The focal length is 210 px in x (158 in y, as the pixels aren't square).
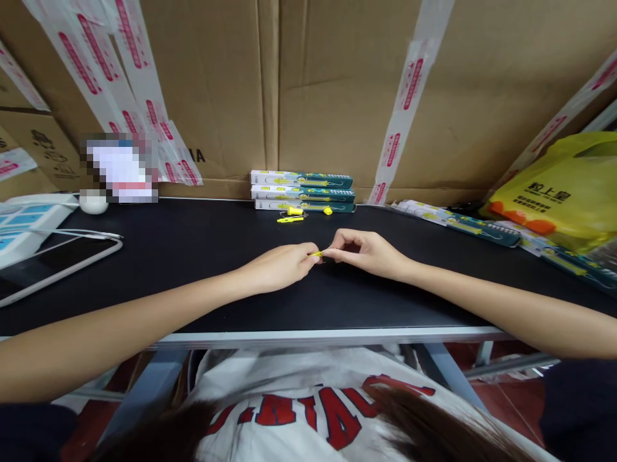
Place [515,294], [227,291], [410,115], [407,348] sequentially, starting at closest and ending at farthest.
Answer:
[227,291], [515,294], [410,115], [407,348]

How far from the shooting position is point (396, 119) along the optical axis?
1.358 feet

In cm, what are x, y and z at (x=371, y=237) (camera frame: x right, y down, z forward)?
(7.8, 1.1, 27.1)

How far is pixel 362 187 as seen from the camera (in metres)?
0.52

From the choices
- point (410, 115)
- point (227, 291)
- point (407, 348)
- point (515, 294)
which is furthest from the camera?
point (407, 348)

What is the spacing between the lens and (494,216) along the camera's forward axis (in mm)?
517

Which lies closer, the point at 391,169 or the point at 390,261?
the point at 390,261

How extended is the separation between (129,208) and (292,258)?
0.42 m

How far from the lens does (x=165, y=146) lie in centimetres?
40.1

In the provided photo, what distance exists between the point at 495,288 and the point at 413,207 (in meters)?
0.31

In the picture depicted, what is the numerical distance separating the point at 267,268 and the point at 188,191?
1.263 ft

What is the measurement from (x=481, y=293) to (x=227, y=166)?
0.50m

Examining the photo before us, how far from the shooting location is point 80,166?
40.0 cm

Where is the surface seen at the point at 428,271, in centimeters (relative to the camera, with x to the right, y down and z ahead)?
(14.4, 6.6, 26.1)

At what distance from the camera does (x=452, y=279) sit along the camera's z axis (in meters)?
0.26

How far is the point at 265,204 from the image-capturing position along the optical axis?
1.486ft

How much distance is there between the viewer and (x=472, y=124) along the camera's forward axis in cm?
43.4

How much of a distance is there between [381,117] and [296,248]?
37.2 cm

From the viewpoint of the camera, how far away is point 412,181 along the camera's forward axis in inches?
20.62

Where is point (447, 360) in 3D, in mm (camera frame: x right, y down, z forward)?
(256, 319, 394)

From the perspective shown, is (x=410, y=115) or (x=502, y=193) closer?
(x=410, y=115)

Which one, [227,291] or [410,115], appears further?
[410,115]

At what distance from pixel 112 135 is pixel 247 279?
441 mm
